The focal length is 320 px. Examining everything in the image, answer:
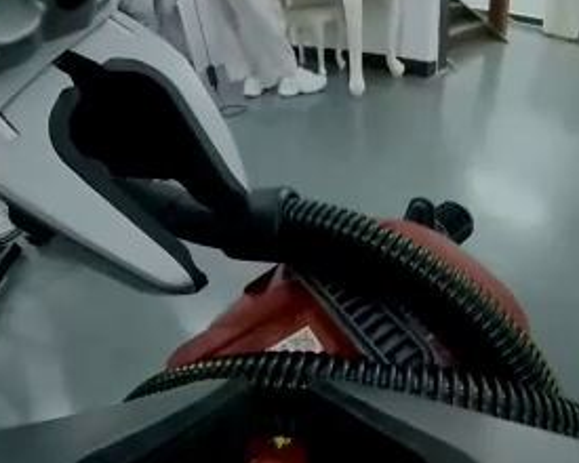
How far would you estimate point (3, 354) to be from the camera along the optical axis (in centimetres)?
72.0

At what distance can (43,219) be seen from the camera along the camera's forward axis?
0.08m

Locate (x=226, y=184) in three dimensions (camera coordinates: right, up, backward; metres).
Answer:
(-0.030, 0.023, -0.149)

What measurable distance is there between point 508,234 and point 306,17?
1.65m

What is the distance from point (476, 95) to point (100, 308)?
6.249ft

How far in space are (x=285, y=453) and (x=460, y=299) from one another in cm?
12.9

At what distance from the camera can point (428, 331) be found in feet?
0.52

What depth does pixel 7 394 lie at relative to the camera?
62.8 centimetres

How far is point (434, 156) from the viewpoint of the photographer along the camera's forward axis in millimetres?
1118

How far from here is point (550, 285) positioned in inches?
25.64

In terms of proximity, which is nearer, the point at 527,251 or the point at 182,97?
the point at 182,97

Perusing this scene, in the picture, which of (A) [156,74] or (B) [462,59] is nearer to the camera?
(A) [156,74]

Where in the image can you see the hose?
(512, 396)

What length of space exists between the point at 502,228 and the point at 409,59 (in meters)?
1.35

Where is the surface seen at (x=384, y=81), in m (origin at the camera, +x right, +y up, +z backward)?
(0.557, 0.874, -1.711)

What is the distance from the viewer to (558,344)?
54.6 centimetres

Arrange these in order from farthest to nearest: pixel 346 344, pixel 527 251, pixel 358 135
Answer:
1. pixel 358 135
2. pixel 527 251
3. pixel 346 344

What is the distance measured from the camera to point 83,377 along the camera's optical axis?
0.67 meters
